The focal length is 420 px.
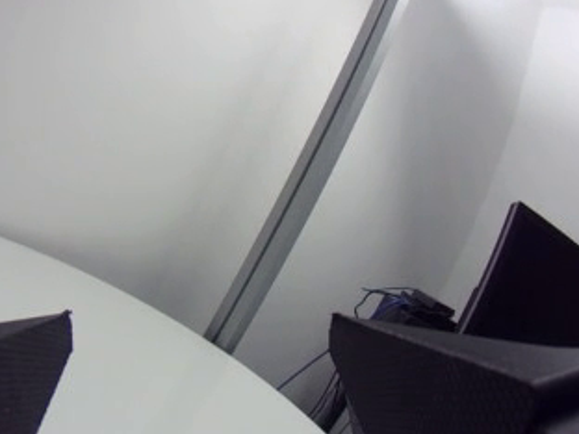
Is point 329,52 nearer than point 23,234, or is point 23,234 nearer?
point 23,234

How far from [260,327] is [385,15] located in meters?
0.839

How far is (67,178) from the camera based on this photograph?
0.721m

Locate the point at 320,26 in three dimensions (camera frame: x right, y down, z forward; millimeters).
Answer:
(89, -458, 956)

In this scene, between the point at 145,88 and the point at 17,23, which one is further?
the point at 145,88

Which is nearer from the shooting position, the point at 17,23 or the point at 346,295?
the point at 17,23

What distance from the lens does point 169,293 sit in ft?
3.102

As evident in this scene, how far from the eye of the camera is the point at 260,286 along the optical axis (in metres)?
0.770

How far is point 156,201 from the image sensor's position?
2.796ft

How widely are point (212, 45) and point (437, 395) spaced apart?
0.858 metres

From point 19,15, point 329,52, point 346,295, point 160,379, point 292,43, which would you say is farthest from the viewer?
point 346,295

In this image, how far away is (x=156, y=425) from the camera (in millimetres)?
420

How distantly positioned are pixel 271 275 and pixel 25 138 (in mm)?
523

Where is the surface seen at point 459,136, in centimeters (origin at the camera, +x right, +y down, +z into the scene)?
(64.0, -29.1, 146.5)

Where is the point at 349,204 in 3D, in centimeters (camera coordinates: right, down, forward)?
(17.3, -3.4, 119.9)

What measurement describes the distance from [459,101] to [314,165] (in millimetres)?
923

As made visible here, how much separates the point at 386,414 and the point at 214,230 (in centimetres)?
90.0

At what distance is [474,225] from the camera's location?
1.745m

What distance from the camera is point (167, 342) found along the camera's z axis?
654 millimetres

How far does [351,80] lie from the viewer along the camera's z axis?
0.758m

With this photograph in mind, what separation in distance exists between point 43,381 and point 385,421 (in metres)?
0.078

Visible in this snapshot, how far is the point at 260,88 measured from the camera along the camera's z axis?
3.002 ft

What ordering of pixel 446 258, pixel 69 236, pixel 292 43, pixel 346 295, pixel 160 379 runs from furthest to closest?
1. pixel 446 258
2. pixel 346 295
3. pixel 292 43
4. pixel 69 236
5. pixel 160 379
